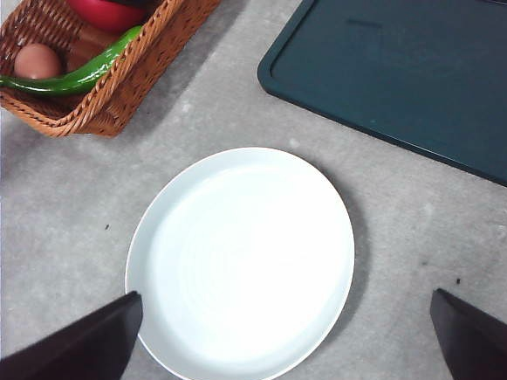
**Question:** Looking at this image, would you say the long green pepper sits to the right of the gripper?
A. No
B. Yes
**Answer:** A.

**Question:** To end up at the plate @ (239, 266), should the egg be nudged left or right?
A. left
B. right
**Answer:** B.

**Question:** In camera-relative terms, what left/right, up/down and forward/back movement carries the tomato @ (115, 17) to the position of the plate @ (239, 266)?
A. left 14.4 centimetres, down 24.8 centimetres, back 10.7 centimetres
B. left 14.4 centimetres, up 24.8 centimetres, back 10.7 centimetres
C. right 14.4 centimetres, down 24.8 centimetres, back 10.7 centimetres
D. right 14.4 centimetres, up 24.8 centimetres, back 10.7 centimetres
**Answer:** C.

